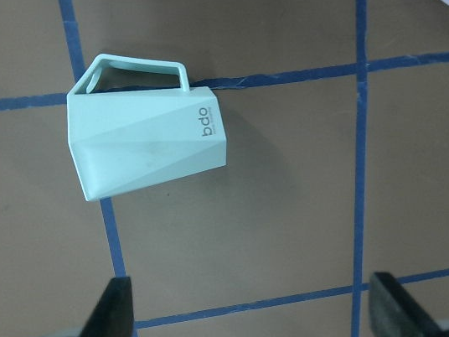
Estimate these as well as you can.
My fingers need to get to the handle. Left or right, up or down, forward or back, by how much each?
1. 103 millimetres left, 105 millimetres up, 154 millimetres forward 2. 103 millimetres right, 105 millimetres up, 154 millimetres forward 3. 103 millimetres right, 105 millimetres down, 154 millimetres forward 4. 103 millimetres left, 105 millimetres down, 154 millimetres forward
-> 1. 103 millimetres left, 105 millimetres up, 154 millimetres forward
